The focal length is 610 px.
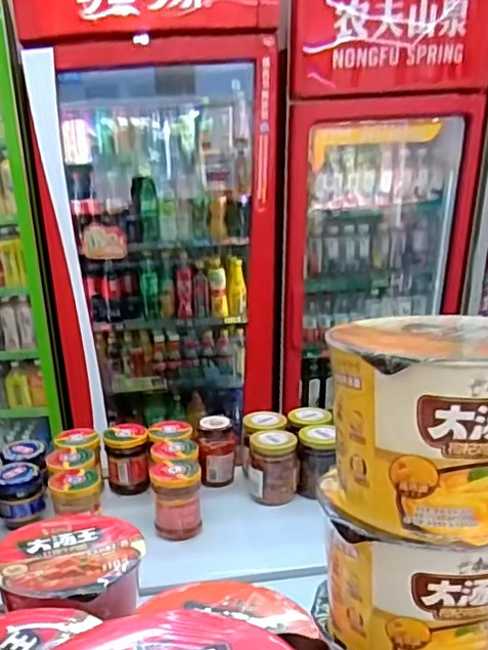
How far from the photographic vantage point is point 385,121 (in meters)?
2.400

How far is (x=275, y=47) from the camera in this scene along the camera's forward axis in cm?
223.3

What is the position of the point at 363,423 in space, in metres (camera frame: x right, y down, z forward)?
(0.069, 0.061, 0.364)

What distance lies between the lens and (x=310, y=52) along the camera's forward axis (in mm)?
2271

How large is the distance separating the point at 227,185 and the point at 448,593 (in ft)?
6.931

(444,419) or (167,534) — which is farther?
(167,534)

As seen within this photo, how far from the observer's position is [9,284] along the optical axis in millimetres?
2455

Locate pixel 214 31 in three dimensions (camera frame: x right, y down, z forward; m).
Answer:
(-0.113, -0.839, 2.199)

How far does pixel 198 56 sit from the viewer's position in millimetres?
2251

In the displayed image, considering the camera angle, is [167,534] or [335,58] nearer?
[167,534]

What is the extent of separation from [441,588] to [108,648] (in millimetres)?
203

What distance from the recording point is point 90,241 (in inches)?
88.61

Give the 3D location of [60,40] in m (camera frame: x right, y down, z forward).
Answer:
(-0.584, -0.824, 2.153)

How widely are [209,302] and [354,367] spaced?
2.177m

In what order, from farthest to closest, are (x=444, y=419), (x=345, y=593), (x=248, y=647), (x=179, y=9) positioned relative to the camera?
1. (x=179, y=9)
2. (x=345, y=593)
3. (x=444, y=419)
4. (x=248, y=647)

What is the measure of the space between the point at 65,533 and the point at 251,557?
396 millimetres

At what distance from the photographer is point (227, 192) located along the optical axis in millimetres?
2378

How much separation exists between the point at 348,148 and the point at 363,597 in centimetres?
217.9

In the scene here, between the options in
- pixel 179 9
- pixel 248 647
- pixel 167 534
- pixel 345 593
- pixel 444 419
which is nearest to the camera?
pixel 248 647

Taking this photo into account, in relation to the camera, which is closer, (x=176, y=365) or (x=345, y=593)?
(x=345, y=593)

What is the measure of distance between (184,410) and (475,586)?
2.384 meters

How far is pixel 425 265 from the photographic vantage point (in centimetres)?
265.8

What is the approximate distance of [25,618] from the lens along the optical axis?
43.8 cm
